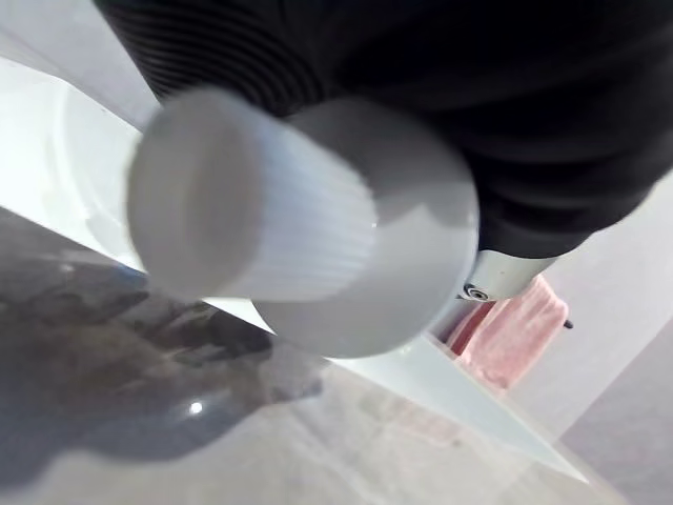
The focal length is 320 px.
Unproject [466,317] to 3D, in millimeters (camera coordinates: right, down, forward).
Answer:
(278, 127, 722)

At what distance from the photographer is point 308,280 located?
0.075m

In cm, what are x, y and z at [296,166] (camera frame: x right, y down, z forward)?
(-1.0, -2.0, 6.7)

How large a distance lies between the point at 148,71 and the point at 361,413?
5.20 inches

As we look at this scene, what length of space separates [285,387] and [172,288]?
0.161 ft

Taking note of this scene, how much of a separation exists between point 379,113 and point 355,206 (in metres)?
0.021

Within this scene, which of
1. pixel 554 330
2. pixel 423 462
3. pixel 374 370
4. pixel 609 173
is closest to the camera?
pixel 609 173

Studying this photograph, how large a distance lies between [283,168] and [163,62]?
0.054m

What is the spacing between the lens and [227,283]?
6.9 centimetres

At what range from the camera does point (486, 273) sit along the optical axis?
0.413 feet

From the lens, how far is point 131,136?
1.262ft

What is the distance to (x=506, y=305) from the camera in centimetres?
68.7

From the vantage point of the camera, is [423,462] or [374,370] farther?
[374,370]

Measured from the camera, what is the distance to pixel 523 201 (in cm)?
7.0

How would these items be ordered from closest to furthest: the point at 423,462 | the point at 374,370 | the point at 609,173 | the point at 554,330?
the point at 609,173, the point at 423,462, the point at 374,370, the point at 554,330

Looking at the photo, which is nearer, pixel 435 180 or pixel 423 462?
pixel 435 180

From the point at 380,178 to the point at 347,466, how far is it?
3.33 inches

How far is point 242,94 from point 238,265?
0.130 ft

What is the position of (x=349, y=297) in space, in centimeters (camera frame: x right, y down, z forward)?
(0.1, 0.9, 7.9)

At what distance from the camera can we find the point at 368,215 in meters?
0.079

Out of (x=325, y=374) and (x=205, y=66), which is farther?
(x=325, y=374)

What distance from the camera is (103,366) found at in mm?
107

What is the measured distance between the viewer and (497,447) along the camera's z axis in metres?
0.175
